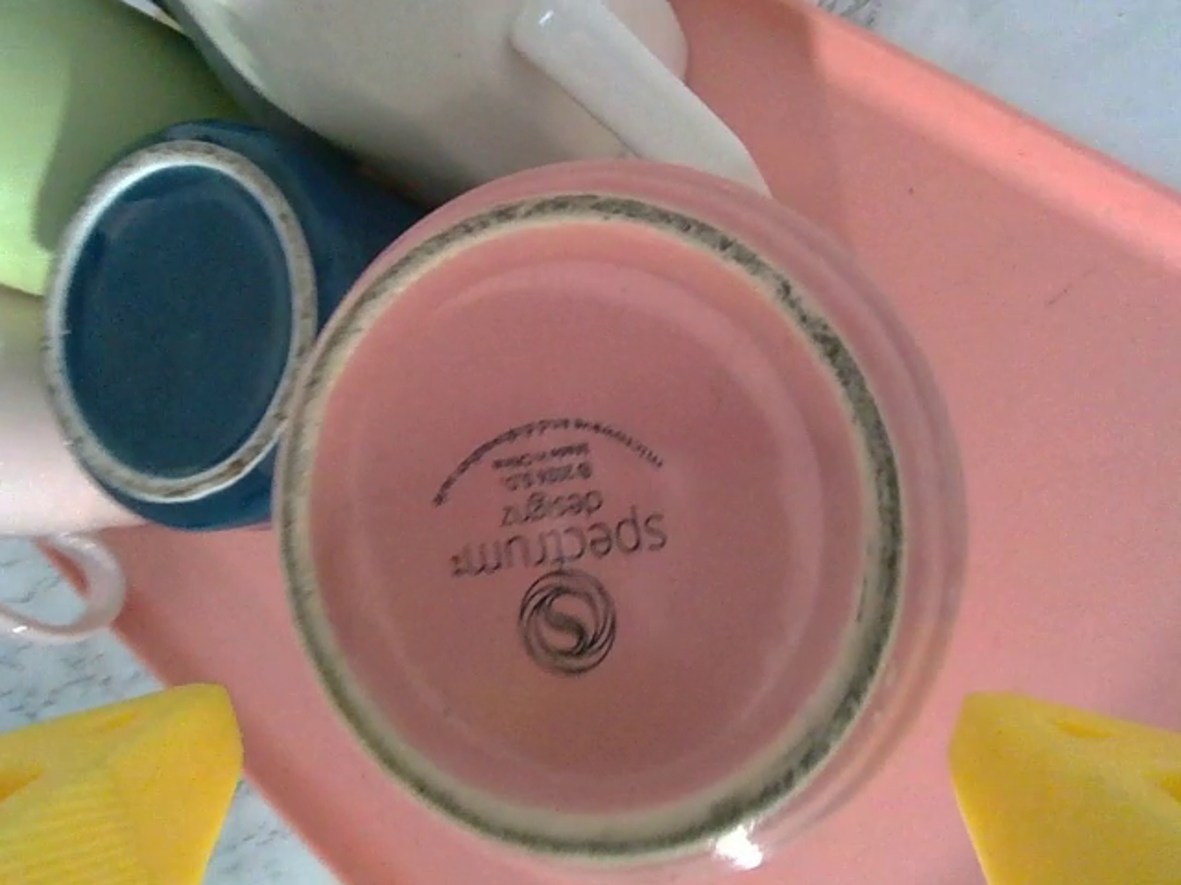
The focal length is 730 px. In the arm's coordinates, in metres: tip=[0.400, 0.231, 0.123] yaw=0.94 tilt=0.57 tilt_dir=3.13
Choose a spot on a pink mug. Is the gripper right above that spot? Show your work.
Pink mug: pixel (600, 517)
Where the gripper would land: (594, 728)
Error right in the image ≈ 0.004 m
Error up in the image ≈ 0.028 m
Image right, in the arm's axes = (cos(yaw), sin(yaw)) = (cos(0.94), sin(0.94)) = (0.590, 0.808)
Image up, in the arm's axes = (-sin(yaw), cos(yaw)) = (-0.808, 0.590)
Move = error right × image right + error up × image up = 0.004 × (0.590, 0.808) + 0.028 × (-0.808, 0.590) = (-0.020, 0.020) m
Target = tip + move = (0.400, 0.231) + (-0.020, 0.020) = (0.380, 0.251) m
Length of the move = √((-0.020)² + 0.020²) = 0.028 m
Lined up (within 0.02 m)? 0.028 ≥ 0.02, so no
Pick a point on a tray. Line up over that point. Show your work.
Tray: pixel (1034, 277)
Where the gripper would land: (594, 728)
Error right in the image ≈ 0.069 m
Error up in the image ≈ 0.079 m
Image right, in the arm's axes = (cos(yaw), sin(yaw)) = (cos(0.94), sin(0.94)) = (0.590, 0.808)
Image up, in the arm's axes = (-sin(yaw), cos(yaw)) = (-0.808, 0.590)
Move = error right × image right + error up × image up = 0.069 × (0.590, 0.808) + 0.079 × (-0.808, 0.590) = (-0.023, 0.102) m
Target = tip + move = (0.400, 0.231) + (-0.023, 0.102) = (0.377, 0.333) m
Length of the move = √((-0.023)² + 0.102²) = 0.105 m
Lined up before moving (within 0.02 m)? 0.105 ≥ 0.02, so no
